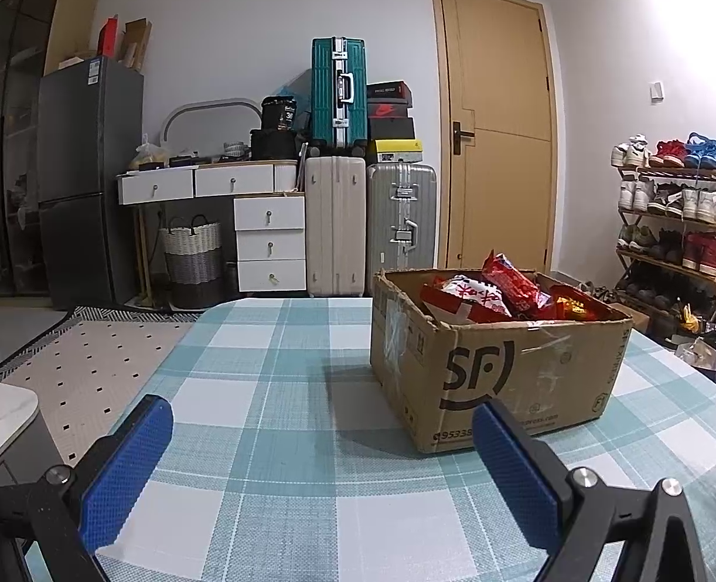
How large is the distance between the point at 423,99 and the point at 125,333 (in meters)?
2.158

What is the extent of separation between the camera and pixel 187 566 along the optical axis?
0.130 metres

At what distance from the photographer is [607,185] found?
187.8 centimetres

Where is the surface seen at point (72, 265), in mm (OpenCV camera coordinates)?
(-1579, -152, 1551)

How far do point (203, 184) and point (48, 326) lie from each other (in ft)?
3.797

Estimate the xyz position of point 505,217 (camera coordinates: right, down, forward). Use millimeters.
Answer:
(1044, -513, 2350)

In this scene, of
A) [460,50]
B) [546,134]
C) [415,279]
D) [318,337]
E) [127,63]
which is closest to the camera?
[415,279]

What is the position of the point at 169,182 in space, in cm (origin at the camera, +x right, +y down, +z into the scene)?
(-90.3, -53.3, 152.0)

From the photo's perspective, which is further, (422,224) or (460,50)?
(460,50)

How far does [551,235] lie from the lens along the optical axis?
8.011 feet

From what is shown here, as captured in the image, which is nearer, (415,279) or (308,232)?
(415,279)

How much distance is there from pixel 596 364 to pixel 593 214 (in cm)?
242.1

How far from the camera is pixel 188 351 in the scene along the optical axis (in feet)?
1.230

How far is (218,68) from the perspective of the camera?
70.41 inches

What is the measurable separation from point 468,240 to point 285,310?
2.061 meters

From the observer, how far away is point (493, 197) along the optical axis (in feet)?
7.539

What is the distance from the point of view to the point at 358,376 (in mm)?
346

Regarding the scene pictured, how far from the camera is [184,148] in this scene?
187.5cm

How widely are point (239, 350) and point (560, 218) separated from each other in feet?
8.899

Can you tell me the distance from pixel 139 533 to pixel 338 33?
2.433m

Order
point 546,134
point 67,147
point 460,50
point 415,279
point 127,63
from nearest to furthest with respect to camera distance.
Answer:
point 415,279 < point 67,147 < point 127,63 < point 460,50 < point 546,134

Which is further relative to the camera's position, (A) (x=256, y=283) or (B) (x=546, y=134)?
(B) (x=546, y=134)

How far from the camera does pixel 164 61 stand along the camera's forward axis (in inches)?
67.19
